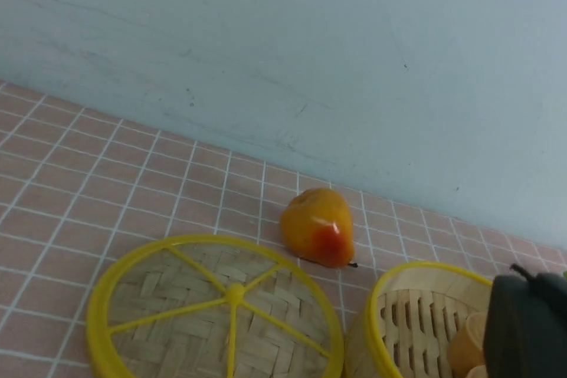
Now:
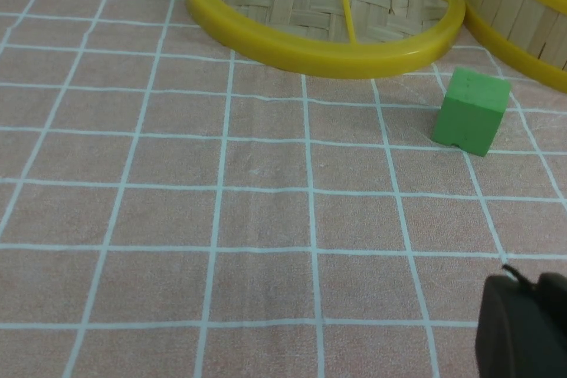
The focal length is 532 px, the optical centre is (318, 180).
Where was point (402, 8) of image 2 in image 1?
[283, 374]
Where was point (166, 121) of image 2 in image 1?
out of view
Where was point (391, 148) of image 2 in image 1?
out of view
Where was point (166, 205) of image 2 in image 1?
out of view
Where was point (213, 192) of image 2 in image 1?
out of view
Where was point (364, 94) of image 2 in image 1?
out of view
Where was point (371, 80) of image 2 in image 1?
out of view
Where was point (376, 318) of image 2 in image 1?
out of view
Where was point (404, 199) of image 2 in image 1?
out of view
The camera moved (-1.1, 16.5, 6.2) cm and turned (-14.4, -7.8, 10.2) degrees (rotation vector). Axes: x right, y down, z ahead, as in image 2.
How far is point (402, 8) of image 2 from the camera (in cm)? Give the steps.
Same point in image 1: (283, 374)
Lens distortion: small
Without the rotation = (283, 374) rotated by (14.4, 7.8, -10.2) degrees = (377, 230)
Parallax in y = 230 - 8 = 222 px
Pixels from centre = 230 - 180 = 50 px
Depth = (focal length * move down - pixels from centre * move ahead) / parallax = (532 * 16.5 - 50 * 6.2) / 222 = (8778 - 310) / 222 = 8468 / 222 = 38.1 cm
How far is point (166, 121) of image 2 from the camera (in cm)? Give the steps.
Same point in image 1: out of view, so can't triangulate
Depth: about 31.0 cm
